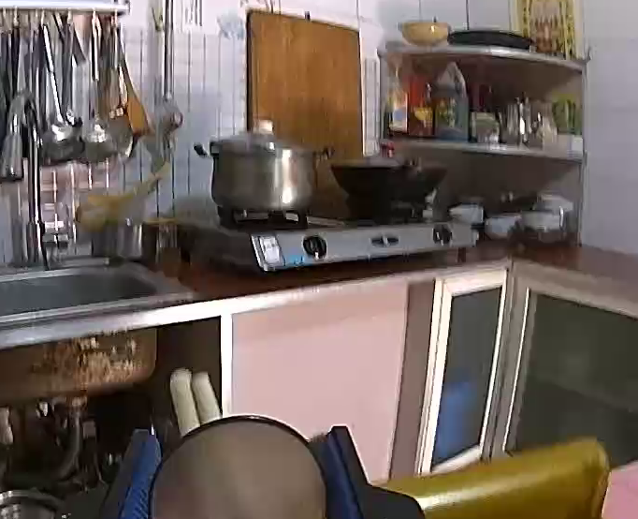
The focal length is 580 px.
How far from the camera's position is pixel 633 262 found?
1651 mm

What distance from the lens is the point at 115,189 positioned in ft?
4.466

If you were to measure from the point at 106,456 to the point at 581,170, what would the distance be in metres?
1.785

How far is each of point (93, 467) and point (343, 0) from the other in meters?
1.594

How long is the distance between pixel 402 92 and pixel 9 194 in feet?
4.302

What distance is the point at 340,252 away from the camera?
4.010ft

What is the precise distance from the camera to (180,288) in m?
1.052

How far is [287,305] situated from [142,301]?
1.018 ft

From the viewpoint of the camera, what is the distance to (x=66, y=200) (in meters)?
1.282

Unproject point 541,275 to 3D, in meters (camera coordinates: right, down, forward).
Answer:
(0.600, 0.035, 1.478)

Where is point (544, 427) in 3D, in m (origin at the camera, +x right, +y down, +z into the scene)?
(0.660, 0.462, 1.522)

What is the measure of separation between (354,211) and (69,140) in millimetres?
745

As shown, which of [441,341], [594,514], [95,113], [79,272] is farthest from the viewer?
[441,341]

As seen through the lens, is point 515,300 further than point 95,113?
Yes

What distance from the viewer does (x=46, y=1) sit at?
45.39 inches

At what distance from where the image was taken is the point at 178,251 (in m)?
1.376

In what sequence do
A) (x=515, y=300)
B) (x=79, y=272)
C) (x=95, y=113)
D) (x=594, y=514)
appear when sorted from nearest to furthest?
(x=594, y=514)
(x=79, y=272)
(x=95, y=113)
(x=515, y=300)

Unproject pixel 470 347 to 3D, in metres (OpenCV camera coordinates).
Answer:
(0.407, 0.226, 1.501)

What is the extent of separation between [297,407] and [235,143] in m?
0.583

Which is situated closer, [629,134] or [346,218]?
[346,218]

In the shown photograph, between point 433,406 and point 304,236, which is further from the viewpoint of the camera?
point 433,406

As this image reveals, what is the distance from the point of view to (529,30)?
1996 mm

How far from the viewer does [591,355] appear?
1.390 meters
